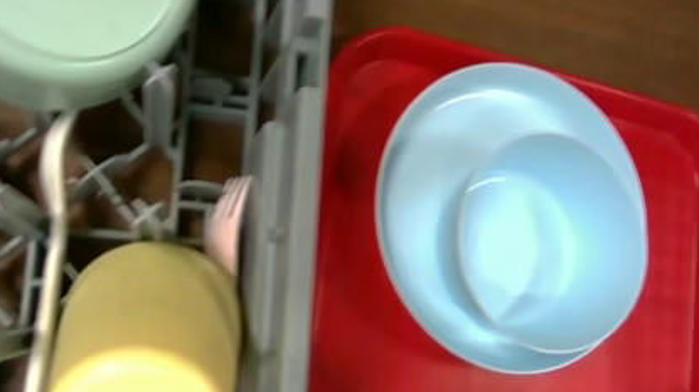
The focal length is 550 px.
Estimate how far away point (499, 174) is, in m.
0.34
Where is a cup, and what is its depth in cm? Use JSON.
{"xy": [152, 323], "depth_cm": 18.4}
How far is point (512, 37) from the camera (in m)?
0.35
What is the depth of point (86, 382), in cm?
16.3
